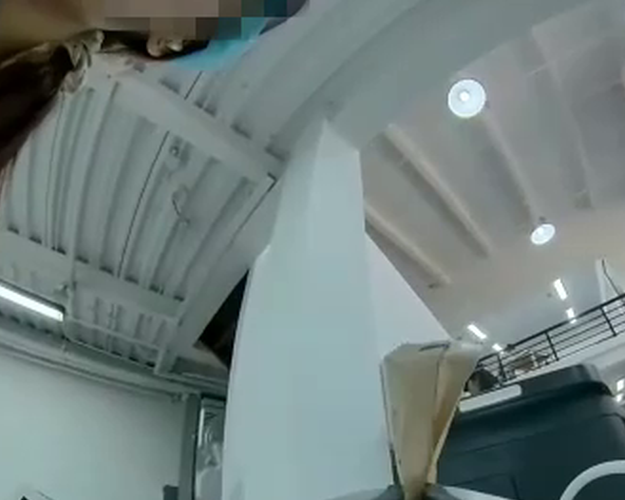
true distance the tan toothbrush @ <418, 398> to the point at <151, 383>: 3.96 m
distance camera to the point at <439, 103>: 3.96 m
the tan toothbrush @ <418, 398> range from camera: 0.10 m
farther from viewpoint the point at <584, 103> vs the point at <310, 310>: the point at <584, 103>
